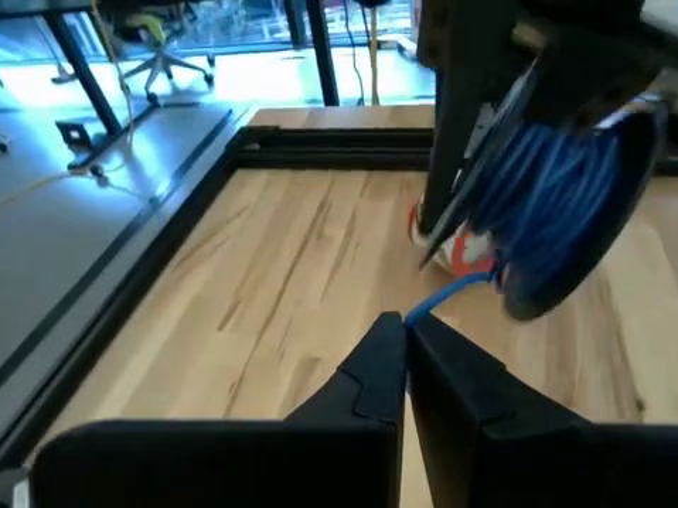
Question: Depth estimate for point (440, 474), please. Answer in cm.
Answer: 7cm

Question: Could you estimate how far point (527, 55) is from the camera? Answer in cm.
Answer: 15cm

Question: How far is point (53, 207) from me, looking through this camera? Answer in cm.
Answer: 226cm

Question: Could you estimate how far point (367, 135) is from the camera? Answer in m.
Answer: 0.61m

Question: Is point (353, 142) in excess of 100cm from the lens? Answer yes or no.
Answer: No

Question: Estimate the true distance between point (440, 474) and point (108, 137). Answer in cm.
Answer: 301cm

